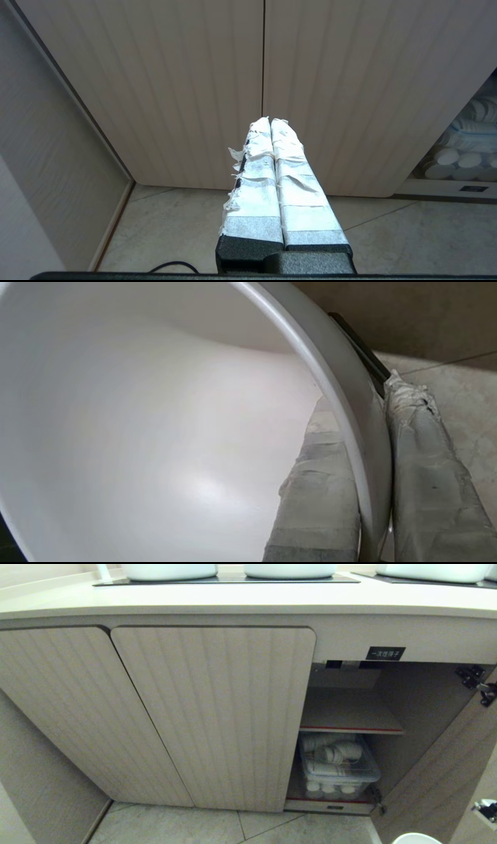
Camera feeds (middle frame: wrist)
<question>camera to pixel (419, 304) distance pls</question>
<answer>Approximately 65.7 centimetres.</answer>
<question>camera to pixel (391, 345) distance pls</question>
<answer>Approximately 69.5 centimetres.</answer>
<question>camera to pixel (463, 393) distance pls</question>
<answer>Approximately 64.9 centimetres.</answer>
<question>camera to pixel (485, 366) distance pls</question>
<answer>Approximately 62.3 centimetres.</answer>
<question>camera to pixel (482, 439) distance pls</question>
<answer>Approximately 64.7 centimetres.</answer>
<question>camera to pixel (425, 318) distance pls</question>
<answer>Approximately 65.7 centimetres.</answer>
